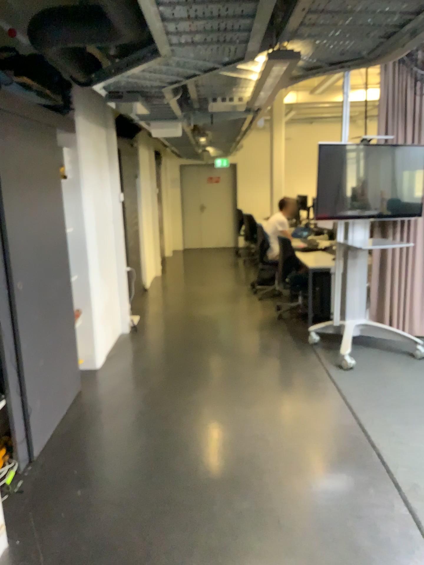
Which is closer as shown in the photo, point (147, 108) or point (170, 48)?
point (170, 48)

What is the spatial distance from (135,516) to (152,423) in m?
0.88

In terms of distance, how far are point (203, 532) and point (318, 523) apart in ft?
1.77

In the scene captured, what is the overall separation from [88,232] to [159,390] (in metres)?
1.42

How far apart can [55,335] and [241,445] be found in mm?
1403

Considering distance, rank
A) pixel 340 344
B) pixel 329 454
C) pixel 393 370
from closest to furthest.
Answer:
pixel 329 454, pixel 393 370, pixel 340 344

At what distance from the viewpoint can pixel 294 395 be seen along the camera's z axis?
353cm

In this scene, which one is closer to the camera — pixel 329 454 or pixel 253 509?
pixel 253 509

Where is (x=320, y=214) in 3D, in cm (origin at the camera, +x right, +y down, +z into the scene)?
(94, -54, 408)

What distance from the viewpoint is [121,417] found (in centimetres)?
328

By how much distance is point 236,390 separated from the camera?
3.63 metres

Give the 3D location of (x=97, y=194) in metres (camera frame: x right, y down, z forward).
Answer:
(-1.00, -0.72, 4.18)

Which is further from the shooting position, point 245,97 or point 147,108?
point 147,108

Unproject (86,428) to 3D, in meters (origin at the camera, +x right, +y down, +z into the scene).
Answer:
(-0.83, 1.01, 3.14)

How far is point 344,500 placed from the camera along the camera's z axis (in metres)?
2.37

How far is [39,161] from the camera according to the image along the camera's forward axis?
294 cm

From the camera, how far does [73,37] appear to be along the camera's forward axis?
79.3 inches

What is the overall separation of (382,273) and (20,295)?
3451 mm

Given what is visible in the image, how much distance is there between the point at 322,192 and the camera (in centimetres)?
402

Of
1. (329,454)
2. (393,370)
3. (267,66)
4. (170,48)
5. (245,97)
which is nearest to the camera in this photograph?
(170,48)

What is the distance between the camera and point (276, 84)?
274cm

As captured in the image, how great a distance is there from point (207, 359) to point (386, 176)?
2273 mm

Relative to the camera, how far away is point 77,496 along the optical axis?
246cm
